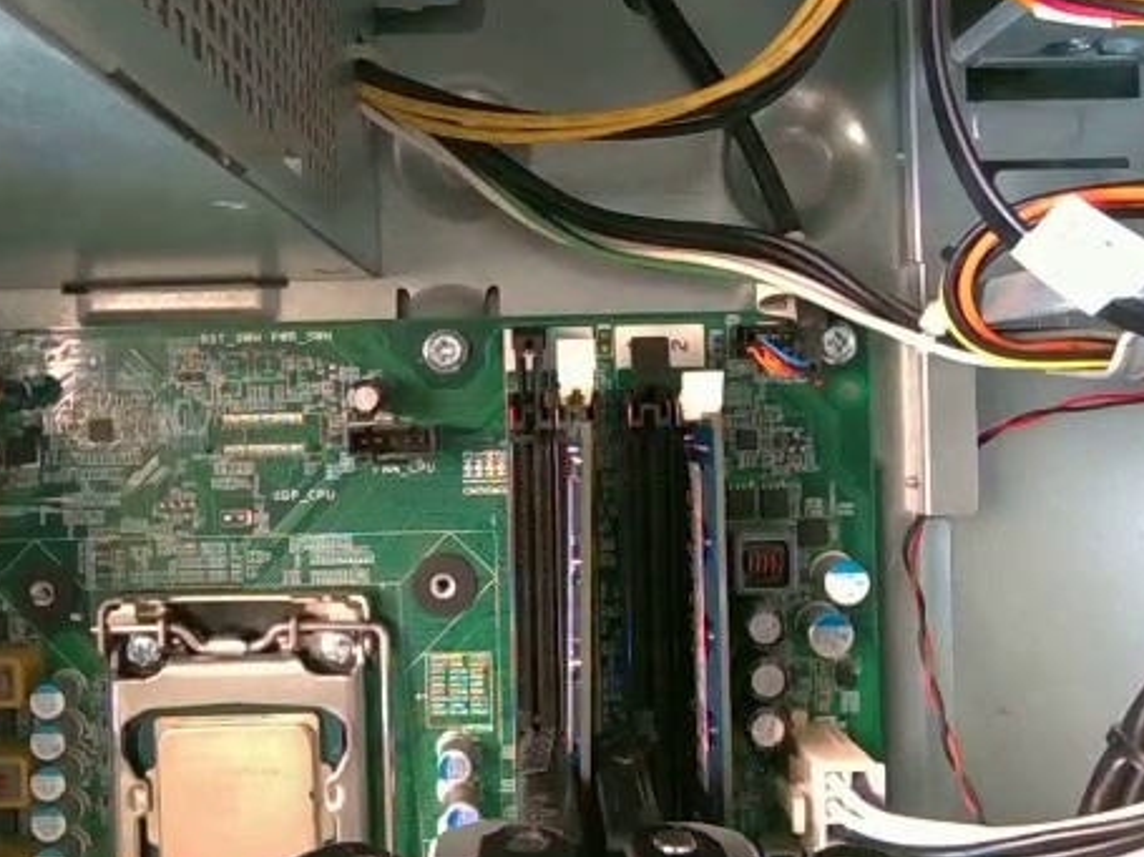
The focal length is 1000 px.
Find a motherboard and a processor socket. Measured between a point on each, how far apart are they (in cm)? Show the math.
Motherboard: at (124, 431), depth ≈ 18.6 cm
Processor socket: at (235, 775), depth ≈ 17.9 cm
Difference across the image ≈ 6.6 cm
Depth difference = 18.6 − 17.9 = 0.7 cm
Straight-line distance = √(difference across the image² + depth difference²) = √(6.6² + 0.7²) = 6.6 cm
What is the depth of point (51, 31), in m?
0.06
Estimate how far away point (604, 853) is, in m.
0.11
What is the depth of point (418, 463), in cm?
18.5
